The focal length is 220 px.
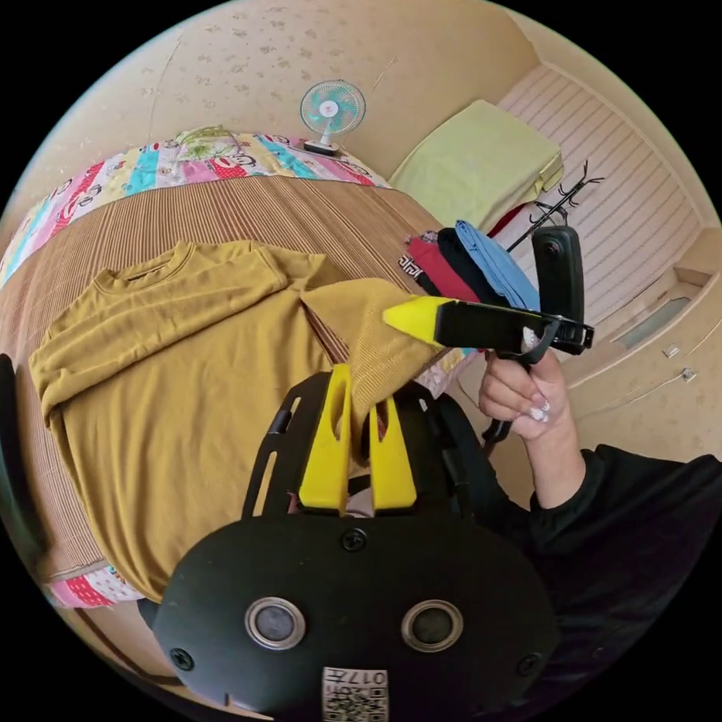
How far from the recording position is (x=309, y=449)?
7.5 centimetres

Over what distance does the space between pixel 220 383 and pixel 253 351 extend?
0.217 feet

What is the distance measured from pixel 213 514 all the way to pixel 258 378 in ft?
0.620

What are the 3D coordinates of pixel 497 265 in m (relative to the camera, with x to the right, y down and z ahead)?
(0.353, -0.252, 0.472)

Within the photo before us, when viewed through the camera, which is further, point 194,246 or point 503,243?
point 503,243

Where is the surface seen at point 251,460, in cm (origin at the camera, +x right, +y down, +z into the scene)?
(-13.6, 12.1, 23.4)

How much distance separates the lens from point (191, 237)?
1.157 ft

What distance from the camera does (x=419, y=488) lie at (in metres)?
0.062

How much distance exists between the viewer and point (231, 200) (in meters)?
0.456

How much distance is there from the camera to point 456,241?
534 millimetres

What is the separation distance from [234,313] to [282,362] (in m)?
0.117

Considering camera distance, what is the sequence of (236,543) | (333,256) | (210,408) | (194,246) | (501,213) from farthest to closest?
(501,213), (333,256), (194,246), (210,408), (236,543)

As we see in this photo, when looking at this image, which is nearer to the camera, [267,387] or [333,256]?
[267,387]

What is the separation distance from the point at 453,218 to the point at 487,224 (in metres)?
0.311

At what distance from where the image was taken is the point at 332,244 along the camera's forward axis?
1.723 ft

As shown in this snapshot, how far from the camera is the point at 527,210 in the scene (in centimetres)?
130.4

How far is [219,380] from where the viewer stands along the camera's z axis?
261 mm

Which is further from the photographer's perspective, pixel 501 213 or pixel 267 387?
pixel 501 213

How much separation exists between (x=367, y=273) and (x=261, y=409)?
1.364 feet

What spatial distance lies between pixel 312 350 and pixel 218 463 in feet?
0.682

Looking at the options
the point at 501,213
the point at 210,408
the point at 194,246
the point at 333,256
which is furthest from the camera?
the point at 501,213

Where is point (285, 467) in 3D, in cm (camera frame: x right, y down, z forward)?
(-2.7, 3.7, 6.8)

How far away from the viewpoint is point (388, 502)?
0.059 m
